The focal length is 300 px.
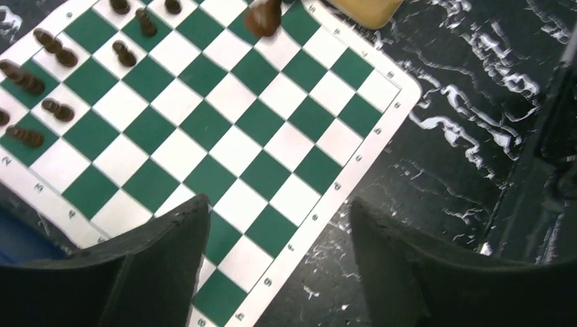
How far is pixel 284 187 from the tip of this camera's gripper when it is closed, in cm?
13.4

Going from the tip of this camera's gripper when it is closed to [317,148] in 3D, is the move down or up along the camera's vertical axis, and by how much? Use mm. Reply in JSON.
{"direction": "up", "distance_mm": 36}

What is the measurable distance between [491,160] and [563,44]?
191mm

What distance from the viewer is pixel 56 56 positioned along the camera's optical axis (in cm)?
26.3

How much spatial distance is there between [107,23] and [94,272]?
0.31m

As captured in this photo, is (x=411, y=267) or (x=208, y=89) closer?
(x=411, y=267)

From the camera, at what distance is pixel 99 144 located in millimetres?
267

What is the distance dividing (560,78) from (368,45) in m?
0.24

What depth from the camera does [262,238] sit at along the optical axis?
10.71 inches

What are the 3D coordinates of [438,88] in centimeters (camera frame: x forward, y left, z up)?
(32.6, -17.3, 8.6)

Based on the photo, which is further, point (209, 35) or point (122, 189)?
point (209, 35)

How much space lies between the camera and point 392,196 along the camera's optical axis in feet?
0.97

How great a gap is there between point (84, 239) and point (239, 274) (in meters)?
0.14

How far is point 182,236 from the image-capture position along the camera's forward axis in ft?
0.38

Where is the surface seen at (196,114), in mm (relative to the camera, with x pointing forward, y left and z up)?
(283, 83, 50)

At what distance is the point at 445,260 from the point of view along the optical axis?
0.07 m

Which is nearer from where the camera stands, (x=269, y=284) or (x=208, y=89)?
(x=269, y=284)

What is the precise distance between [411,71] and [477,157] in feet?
0.39

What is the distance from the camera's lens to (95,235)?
0.25 m

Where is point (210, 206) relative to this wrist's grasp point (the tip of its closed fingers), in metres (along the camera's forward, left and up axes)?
(0.120, 0.064, -0.019)

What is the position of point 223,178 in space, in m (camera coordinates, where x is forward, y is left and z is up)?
(0.276, 0.056, -0.012)

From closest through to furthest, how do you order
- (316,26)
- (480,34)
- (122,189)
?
(122,189) → (316,26) → (480,34)

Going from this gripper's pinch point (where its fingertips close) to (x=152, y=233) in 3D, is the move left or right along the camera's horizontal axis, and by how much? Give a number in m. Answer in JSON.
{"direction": "left", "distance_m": 0.039}

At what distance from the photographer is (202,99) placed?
286 mm

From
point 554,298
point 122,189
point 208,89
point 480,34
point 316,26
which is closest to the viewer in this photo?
point 554,298

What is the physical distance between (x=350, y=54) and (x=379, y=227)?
25.7cm

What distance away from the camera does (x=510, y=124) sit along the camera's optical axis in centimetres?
33.2
